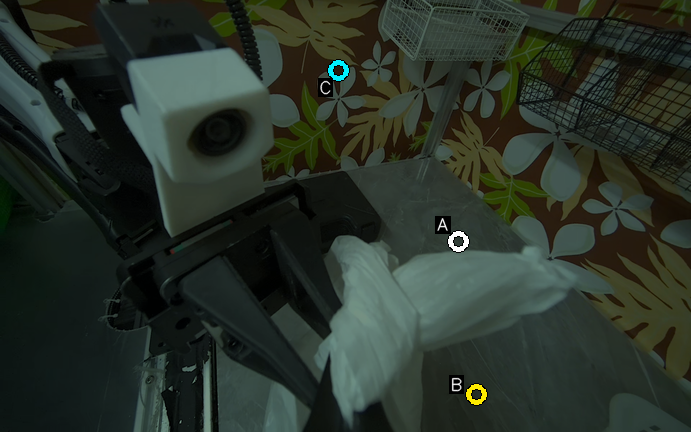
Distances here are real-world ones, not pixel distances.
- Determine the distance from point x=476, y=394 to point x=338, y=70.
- The estimated distance from point x=338, y=70 to point x=476, y=394 is 66.6 centimeters.
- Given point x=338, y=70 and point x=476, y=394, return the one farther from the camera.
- For point x=338, y=70 versus point x=476, y=394, the deeper object is point x=338, y=70.
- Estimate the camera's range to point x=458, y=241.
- Judging by eye, point x=458, y=241 is 58.7 centimeters from the camera.
